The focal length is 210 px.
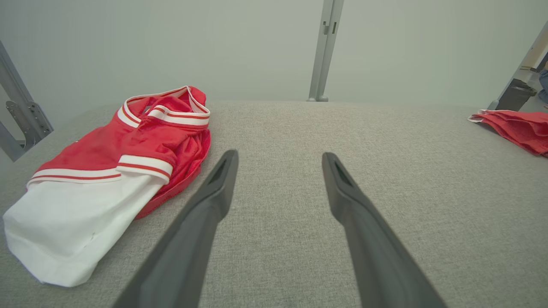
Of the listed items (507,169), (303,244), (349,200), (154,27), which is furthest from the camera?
(154,27)

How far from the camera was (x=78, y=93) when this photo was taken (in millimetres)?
643

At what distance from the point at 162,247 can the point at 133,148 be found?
18.0 centimetres

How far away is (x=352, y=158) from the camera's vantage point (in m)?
0.293

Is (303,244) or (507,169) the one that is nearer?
(303,244)

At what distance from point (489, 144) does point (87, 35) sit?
978mm

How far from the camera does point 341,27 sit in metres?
0.665

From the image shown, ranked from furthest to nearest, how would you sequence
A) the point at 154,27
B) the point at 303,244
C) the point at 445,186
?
1. the point at 154,27
2. the point at 445,186
3. the point at 303,244

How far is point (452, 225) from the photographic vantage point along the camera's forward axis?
8.65 inches

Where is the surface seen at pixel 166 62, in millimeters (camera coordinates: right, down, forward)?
(-330, -264, 636)

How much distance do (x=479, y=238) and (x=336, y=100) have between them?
26.80 inches

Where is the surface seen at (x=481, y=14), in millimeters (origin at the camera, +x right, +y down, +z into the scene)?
(725, -465, 677)

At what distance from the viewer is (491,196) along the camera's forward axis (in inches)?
10.01

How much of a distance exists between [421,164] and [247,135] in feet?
0.843

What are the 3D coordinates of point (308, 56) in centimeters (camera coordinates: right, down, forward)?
(11.6, -30.7, 69.5)

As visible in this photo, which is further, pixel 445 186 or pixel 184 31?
pixel 184 31

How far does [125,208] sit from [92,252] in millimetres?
40

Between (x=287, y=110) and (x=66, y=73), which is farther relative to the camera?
(x=66, y=73)

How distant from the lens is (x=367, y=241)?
0.204 feet

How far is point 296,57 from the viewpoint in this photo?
69.2 cm

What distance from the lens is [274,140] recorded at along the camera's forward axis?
12.52 inches

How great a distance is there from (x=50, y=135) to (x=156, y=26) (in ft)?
1.336

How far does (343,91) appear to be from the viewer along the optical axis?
0.807 m
